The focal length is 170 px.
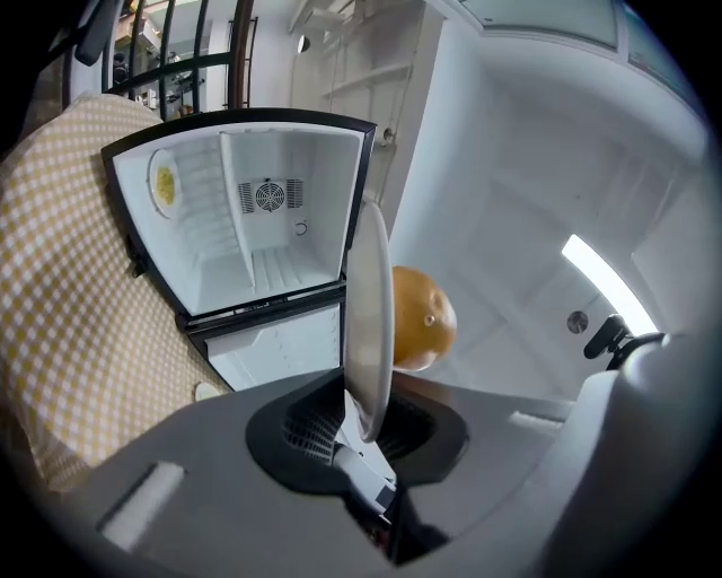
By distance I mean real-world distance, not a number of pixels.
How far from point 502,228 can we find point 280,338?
2.653m

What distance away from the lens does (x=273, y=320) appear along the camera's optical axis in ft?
1.323

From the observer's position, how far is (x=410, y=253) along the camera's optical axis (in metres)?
2.046

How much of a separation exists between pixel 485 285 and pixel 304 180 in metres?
2.760

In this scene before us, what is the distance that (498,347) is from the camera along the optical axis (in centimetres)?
223.4

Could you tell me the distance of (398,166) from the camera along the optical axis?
4.096 ft

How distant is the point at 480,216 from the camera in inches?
78.03

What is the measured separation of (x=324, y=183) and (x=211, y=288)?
408mm

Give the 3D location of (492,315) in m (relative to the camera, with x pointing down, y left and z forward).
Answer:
(0.430, -2.070, 2.241)

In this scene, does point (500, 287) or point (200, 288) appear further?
point (500, 287)

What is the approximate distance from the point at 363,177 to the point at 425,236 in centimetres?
189.5

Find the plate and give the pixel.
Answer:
(368, 304)

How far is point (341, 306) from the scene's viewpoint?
1.638ft

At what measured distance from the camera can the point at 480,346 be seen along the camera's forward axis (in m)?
2.527

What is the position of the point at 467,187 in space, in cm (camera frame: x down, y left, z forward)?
(-119.6, -129.1, 166.1)

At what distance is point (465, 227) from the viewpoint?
2194mm

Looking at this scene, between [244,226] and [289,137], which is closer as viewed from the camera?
[289,137]

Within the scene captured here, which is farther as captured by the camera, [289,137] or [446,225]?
[446,225]
